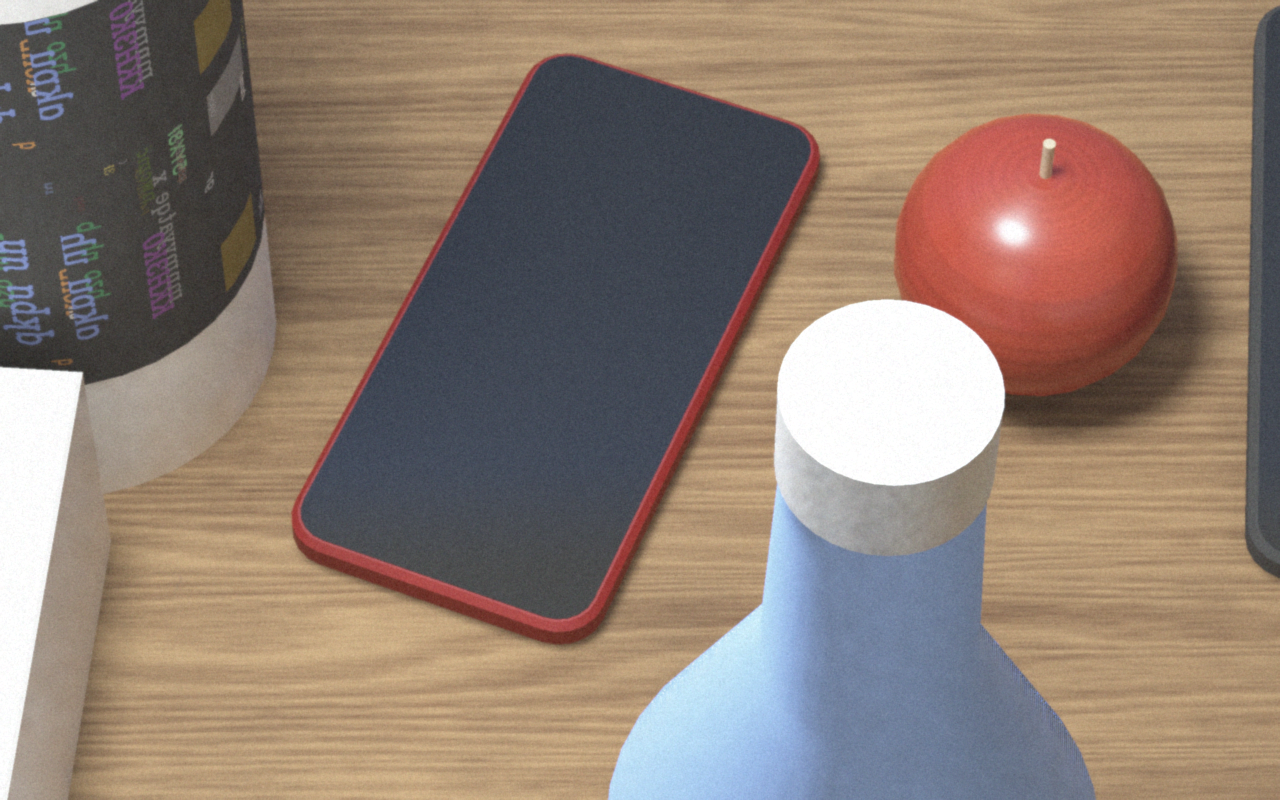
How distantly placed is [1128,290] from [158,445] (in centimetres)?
20.6

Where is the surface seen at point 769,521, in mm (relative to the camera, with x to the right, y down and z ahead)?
(27, 26, 938)

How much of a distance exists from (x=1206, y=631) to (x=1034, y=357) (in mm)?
67

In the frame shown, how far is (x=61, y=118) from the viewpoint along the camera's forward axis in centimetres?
83.9

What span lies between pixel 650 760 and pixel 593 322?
29.6cm

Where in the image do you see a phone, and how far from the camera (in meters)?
(557,349), 0.953 meters

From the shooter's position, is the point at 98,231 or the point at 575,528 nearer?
the point at 98,231

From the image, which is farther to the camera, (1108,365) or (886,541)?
(1108,365)

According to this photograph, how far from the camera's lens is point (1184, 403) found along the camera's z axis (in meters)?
0.96

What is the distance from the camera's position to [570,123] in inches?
38.93

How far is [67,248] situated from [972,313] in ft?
0.62

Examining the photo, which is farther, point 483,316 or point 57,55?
point 483,316

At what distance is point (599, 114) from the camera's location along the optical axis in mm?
990

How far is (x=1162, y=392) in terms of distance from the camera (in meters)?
0.96

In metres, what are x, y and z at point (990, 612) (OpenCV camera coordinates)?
(0.073, 0.044, 0.925)

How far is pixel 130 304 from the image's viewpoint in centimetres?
89.2

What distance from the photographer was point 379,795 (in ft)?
2.95

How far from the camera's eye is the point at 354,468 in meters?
0.94
